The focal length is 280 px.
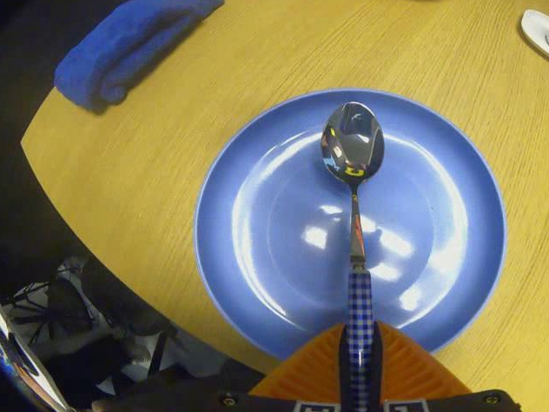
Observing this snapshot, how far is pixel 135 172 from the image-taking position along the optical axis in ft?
0.827

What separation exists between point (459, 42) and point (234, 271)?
326mm

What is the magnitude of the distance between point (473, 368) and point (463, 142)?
206mm

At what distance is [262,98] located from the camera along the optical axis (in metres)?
0.232

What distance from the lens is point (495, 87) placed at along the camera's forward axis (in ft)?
0.616

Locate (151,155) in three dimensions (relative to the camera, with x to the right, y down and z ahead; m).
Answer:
(-0.120, -0.054, 0.250)

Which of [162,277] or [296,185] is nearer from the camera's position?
[296,185]

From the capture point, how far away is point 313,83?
225 mm

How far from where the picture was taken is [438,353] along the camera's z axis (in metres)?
0.160

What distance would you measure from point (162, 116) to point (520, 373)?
0.431m

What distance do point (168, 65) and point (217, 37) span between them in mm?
64

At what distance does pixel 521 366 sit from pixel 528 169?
0.672 ft

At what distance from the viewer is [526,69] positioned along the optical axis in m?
0.182

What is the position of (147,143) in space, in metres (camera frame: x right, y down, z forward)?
(-0.129, -0.068, 0.255)

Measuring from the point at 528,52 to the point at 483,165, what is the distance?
0.233 metres

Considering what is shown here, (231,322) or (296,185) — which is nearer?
(231,322)

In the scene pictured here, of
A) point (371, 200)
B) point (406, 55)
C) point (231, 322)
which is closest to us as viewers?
point (231, 322)

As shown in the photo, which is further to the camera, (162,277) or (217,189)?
(162,277)

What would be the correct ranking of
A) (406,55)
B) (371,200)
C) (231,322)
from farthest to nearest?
(406,55), (371,200), (231,322)

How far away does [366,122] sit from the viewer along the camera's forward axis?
6.25 inches

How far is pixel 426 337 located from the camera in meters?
0.150

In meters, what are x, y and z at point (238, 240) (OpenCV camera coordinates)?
(-0.026, 0.027, 0.197)

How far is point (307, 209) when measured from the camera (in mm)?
196
